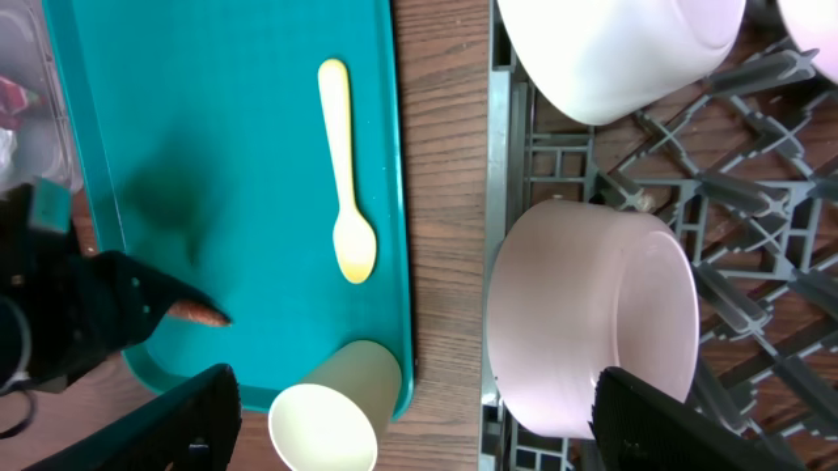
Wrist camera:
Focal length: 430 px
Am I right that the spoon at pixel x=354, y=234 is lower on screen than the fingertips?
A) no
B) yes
A) no

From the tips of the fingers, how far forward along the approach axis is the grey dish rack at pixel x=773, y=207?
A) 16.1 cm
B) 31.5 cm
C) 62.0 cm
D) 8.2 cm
D) 8.2 cm

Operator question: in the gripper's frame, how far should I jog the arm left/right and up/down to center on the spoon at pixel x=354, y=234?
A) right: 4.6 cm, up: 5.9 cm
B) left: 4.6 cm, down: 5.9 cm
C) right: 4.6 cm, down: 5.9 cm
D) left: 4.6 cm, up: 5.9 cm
B) left: 4.6 cm, down: 5.9 cm

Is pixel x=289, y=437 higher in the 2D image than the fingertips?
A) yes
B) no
B) no

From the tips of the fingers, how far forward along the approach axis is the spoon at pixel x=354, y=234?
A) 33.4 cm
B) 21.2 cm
B) 21.2 cm

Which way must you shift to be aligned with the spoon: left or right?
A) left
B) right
A) left

